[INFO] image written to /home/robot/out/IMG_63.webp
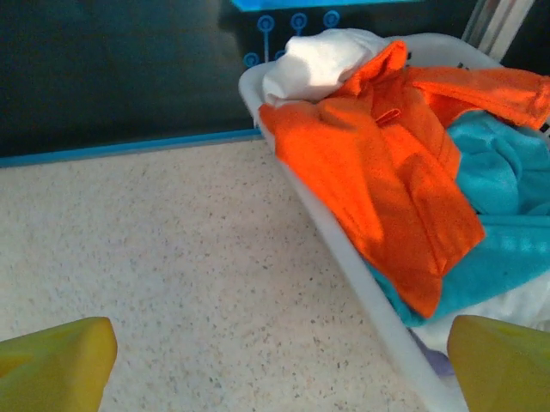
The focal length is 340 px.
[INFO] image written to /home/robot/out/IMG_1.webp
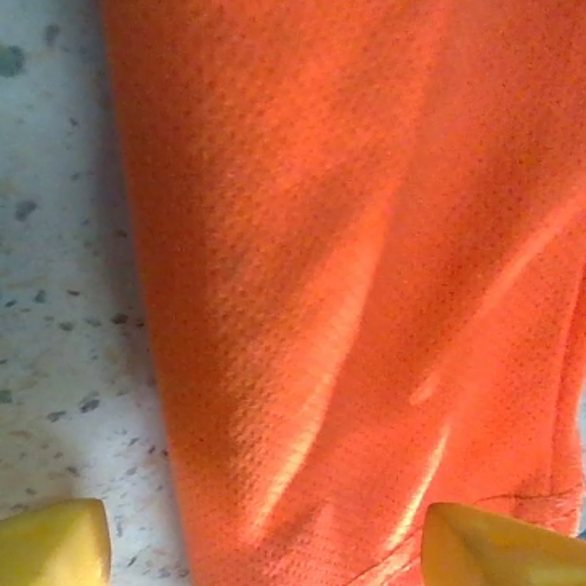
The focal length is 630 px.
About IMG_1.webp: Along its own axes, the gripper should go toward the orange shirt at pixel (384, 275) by 1.8 centimetres right and 3.5 centimetres up.
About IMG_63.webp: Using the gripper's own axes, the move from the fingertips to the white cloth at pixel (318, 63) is 3.7 centimetres right, 5.6 centimetres up and 27.4 centimetres forward.
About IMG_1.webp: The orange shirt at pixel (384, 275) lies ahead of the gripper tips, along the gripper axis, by 1.8 centimetres.
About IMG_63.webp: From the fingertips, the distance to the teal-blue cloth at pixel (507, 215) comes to 22.9 centimetres.
